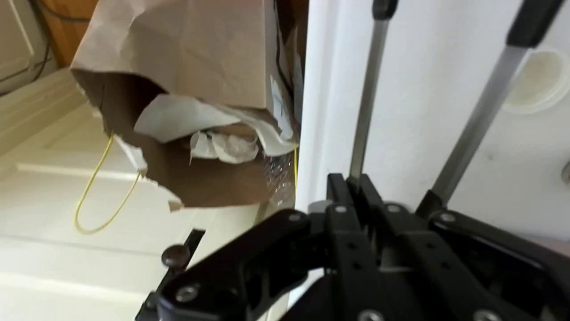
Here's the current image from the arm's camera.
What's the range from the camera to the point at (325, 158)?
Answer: About 31.5 cm.
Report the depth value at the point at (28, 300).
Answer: About 64.4 cm from the camera.
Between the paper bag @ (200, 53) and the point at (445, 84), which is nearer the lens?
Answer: The point at (445, 84) is closer to the camera.
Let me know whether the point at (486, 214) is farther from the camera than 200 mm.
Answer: Yes
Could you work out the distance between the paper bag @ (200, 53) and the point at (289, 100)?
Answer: About 18.1 cm, straight-line.
